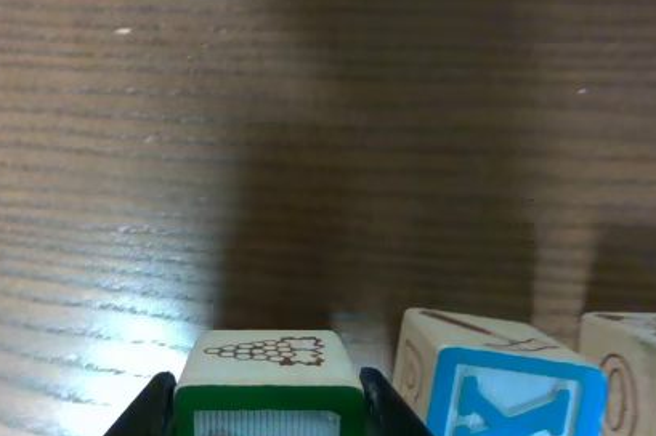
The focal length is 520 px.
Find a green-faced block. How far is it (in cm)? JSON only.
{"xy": [270, 398], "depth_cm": 7.8}
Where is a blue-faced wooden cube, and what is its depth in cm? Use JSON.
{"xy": [506, 395], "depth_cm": 9.3}
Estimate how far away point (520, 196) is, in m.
0.120
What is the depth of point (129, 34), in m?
0.124
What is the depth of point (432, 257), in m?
0.122
